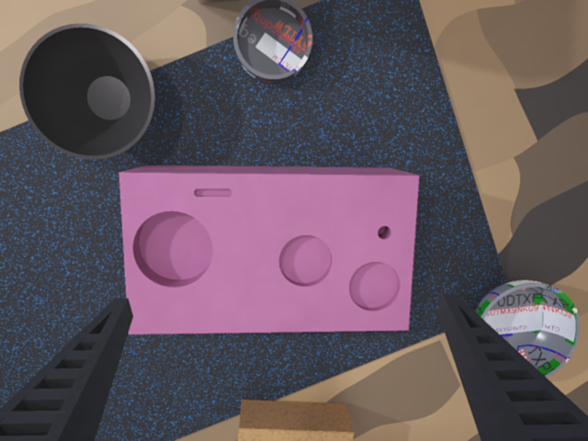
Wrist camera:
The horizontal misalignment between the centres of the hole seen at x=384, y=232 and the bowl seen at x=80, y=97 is 217 millimetres.
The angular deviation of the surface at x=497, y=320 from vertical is 90 degrees.
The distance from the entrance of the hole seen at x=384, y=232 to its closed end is 15 millimetres.
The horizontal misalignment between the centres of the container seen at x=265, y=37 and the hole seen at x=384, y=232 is 151 millimetres.
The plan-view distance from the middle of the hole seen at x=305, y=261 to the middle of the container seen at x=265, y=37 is 153 millimetres.
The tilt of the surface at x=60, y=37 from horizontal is 73 degrees.
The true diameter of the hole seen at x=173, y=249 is 52 millimetres.
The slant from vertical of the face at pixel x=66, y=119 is 36 degrees.
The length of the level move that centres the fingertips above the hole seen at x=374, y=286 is 84 millimetres.
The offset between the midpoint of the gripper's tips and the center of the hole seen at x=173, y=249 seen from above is 70 millimetres.
